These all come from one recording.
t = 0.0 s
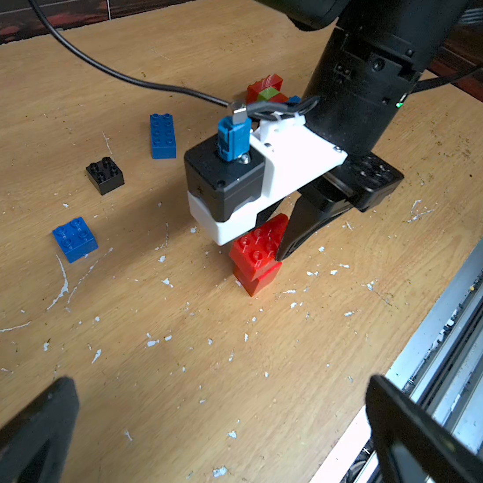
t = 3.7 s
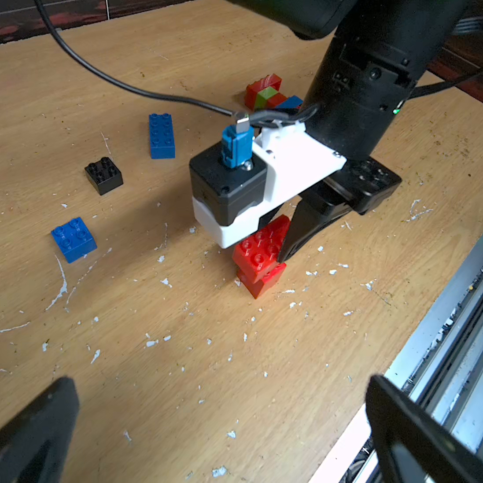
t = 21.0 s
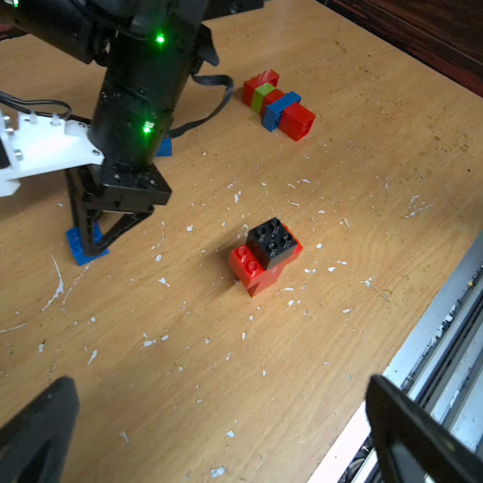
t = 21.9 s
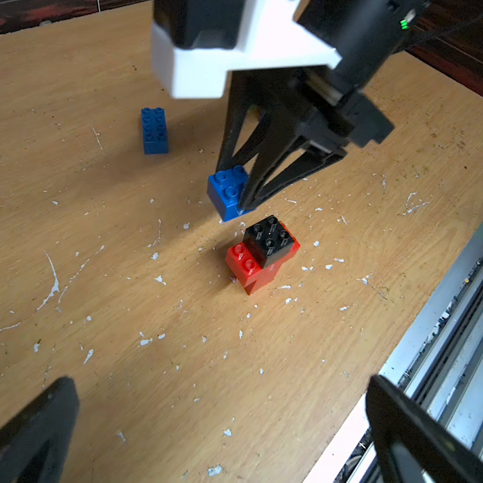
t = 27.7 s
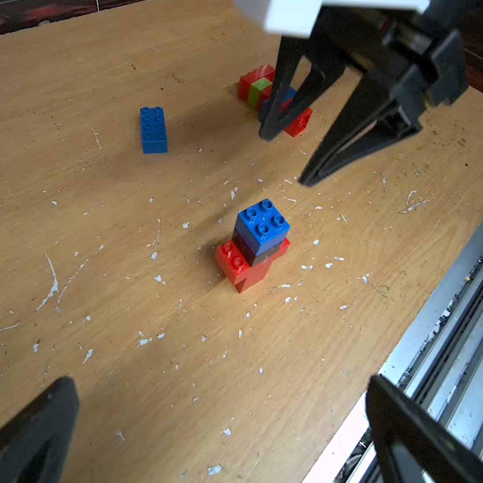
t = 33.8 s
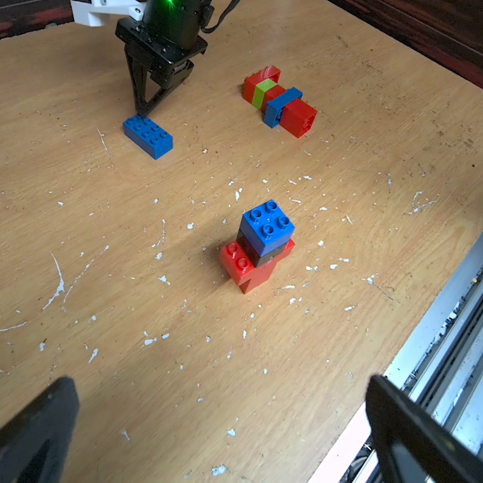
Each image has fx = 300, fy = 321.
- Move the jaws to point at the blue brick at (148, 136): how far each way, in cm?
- 8.2 centimetres to the left and 0.7 centimetres up.
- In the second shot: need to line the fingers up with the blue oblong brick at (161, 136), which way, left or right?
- Left, no doubt.
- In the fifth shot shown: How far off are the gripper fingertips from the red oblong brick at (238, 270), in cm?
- My estimate: 16.4 centimetres.
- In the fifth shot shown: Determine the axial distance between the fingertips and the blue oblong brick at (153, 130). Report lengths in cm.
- About 33.0 centimetres.
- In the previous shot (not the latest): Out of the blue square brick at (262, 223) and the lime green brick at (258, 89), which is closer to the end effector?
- The blue square brick — that one's closer.
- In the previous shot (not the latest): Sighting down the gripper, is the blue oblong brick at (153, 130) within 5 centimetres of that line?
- No.
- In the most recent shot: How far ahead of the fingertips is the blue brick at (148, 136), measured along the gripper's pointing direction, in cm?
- Approximately 32.5 centimetres.
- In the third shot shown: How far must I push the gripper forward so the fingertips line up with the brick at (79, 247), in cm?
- 18.6 centimetres.
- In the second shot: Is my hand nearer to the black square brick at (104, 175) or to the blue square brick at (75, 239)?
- Pretty sure it's the blue square brick.
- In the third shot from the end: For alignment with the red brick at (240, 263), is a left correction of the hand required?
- No.
